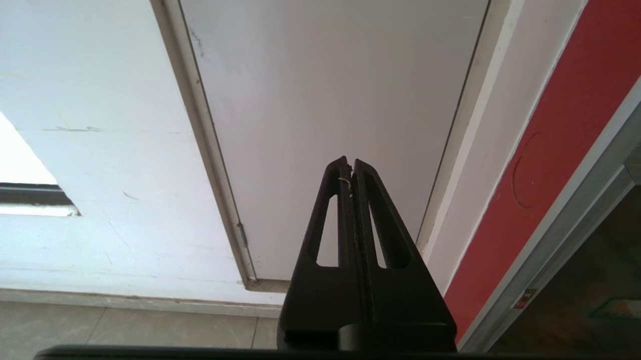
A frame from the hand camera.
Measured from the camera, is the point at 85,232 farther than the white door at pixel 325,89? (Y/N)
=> Y
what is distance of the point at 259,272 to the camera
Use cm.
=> 104.4
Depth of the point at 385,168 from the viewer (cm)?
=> 72.0
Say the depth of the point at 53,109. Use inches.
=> 25.5
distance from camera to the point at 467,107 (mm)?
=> 606
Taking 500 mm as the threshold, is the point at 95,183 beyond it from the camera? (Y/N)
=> Y
